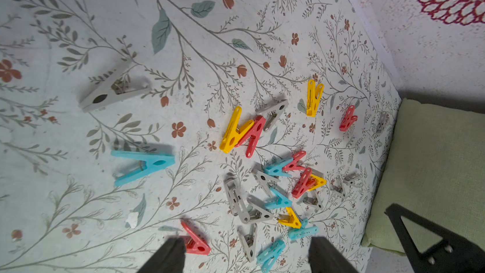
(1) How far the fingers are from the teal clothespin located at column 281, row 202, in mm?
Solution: That's about 231 millimeters.
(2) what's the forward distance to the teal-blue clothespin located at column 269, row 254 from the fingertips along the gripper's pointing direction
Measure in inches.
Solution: That'd be 5.6 inches.
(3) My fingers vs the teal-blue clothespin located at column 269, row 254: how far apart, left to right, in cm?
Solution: 3.0 centimeters to the right, more or less.
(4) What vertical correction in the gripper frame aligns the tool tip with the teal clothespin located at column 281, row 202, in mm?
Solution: It's 143 millimeters down.
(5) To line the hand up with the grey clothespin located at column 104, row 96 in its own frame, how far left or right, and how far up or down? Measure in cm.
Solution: The gripper should go 12.4 centimeters to the left and 4.3 centimeters up.
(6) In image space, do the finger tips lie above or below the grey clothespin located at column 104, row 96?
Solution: The finger tips appear below the grey clothespin located at column 104, row 96 in the picture.
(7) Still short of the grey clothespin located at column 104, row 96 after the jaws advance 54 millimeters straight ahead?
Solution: yes
